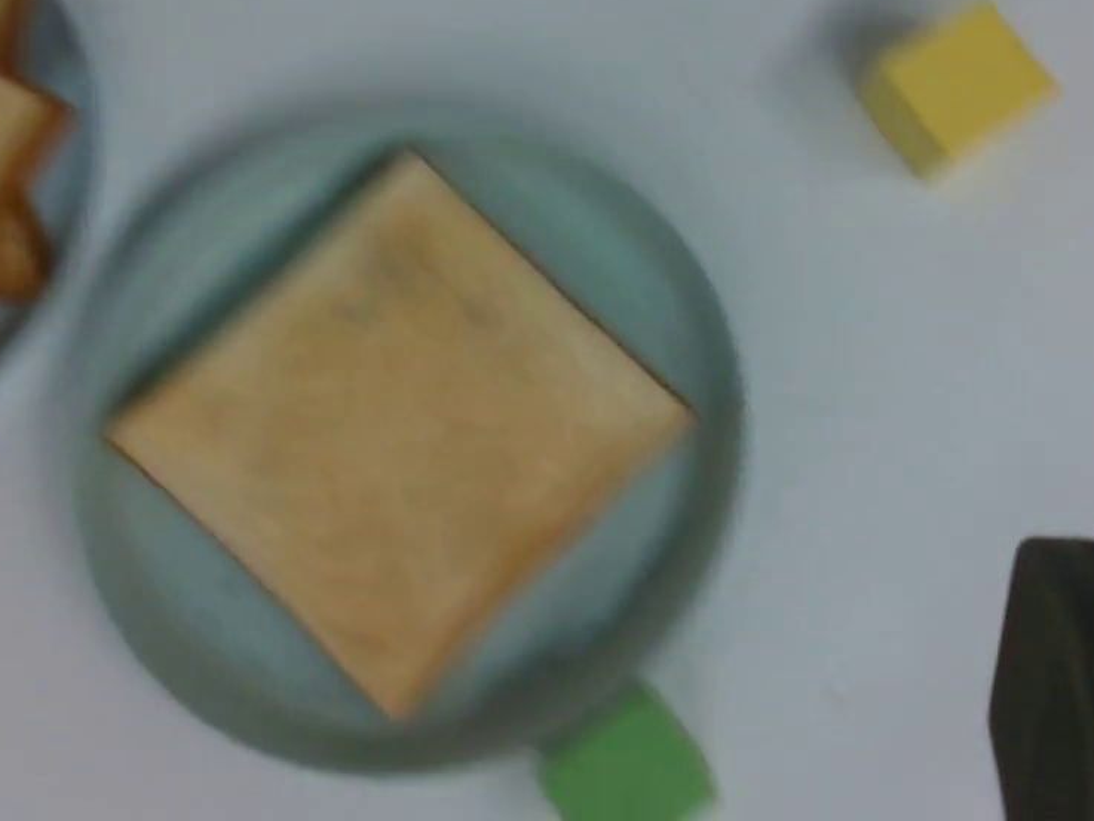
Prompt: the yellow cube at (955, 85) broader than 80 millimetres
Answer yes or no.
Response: no

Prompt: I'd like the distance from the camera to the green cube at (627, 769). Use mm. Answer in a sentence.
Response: The camera's distance to the green cube at (627, 769) comes out to 338 millimetres.

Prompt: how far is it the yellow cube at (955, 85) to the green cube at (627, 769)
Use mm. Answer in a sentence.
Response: Measured point to point, the yellow cube at (955, 85) and the green cube at (627, 769) are 197 millimetres apart.

